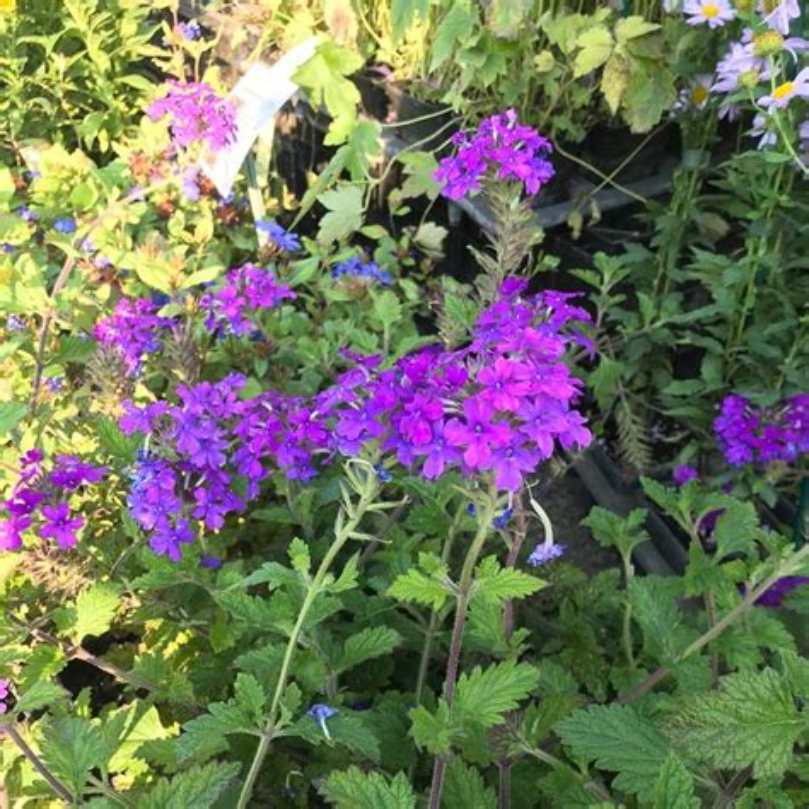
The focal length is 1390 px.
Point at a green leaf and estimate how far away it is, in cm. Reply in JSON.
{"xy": [741, 724], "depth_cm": 49.9}
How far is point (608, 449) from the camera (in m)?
0.995
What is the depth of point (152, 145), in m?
1.017
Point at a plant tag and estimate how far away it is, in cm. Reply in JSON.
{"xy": [256, 110], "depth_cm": 80.7}
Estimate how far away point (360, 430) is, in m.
0.512
